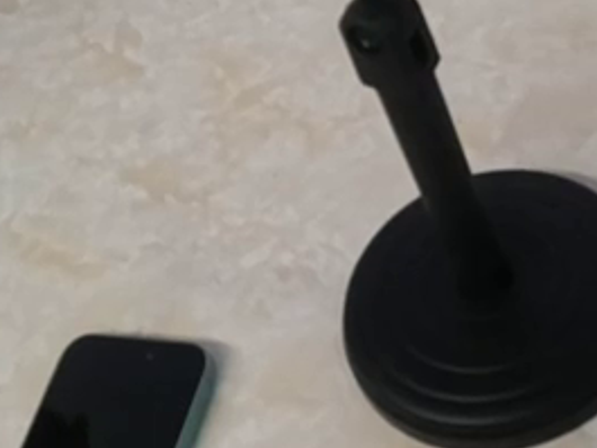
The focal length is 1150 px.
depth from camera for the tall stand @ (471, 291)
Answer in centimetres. 39 centimetres
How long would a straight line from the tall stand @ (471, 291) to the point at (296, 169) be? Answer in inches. 5 inches
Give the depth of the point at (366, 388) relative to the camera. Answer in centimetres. 40 centimetres
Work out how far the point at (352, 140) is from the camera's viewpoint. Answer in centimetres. 49 centimetres
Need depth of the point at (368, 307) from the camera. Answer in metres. 0.41 metres
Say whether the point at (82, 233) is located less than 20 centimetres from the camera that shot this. No
